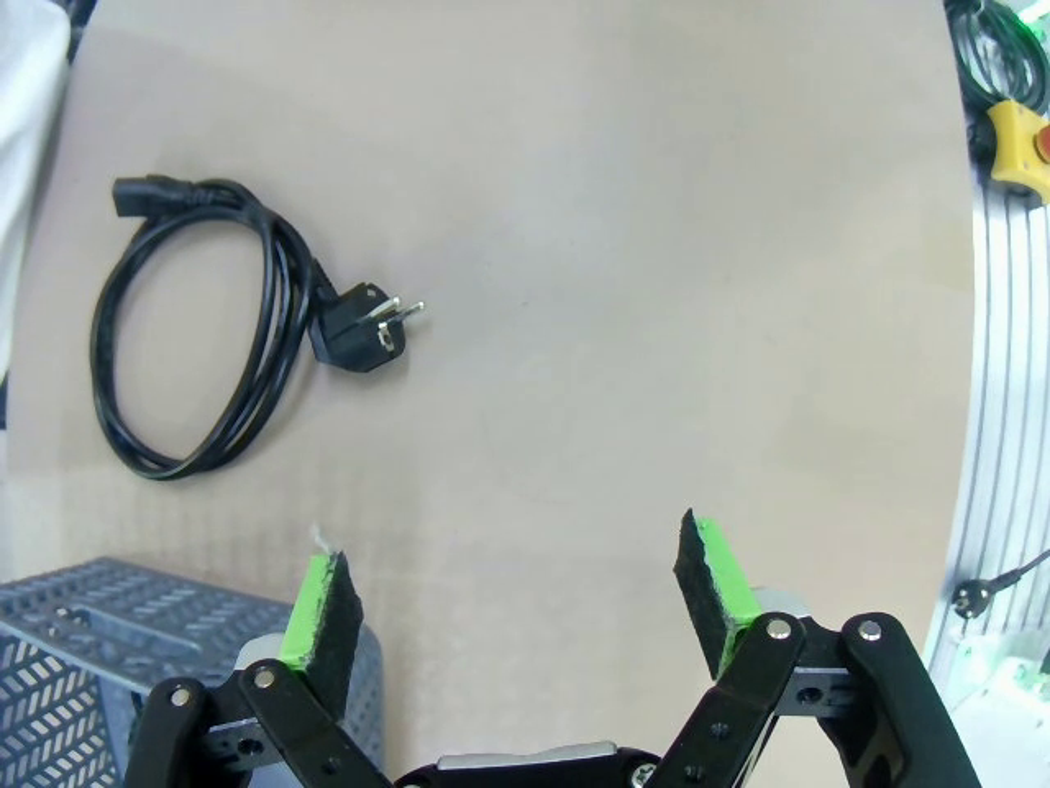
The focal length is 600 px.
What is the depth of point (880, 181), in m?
0.27
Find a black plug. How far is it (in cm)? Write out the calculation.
Pixel: (358, 327)
Edges: (348, 368), (378, 288)
Span in the image = √((378 - 348)² + (368 - 288)²) = 85 px
Real span ≈ 3.9 cm
Distance = focal length · real span / span in the image = 600 · 3.9 / 85 = 27.5 cm
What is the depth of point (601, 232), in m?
0.28
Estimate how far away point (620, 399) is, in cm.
27.8
